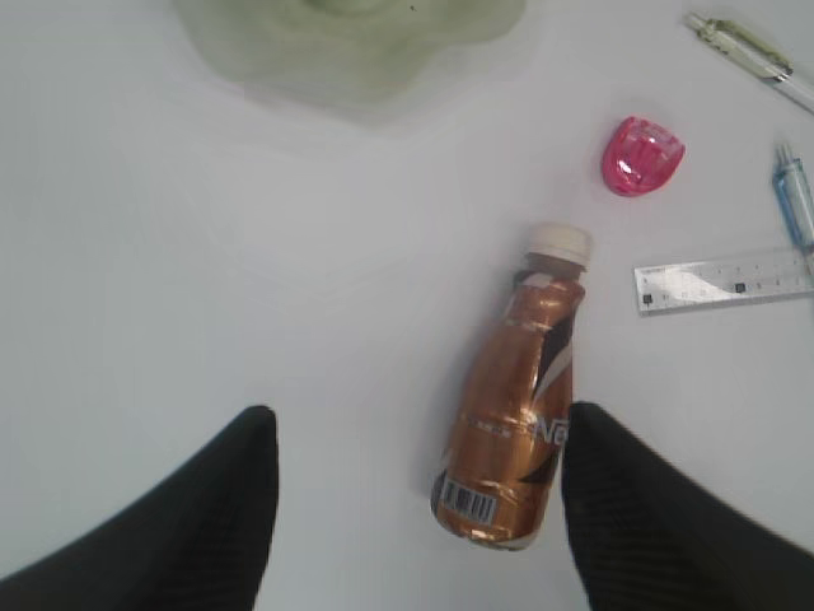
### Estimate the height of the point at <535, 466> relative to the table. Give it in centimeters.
5.5

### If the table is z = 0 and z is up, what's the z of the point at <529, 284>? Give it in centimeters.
4.2

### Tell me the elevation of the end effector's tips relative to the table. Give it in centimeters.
23.8

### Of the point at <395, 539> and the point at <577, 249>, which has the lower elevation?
point at <395, 539>

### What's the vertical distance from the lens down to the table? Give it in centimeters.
35.8

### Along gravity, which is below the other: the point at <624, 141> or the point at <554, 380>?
point at <624, 141>

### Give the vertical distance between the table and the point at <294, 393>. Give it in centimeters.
0.0

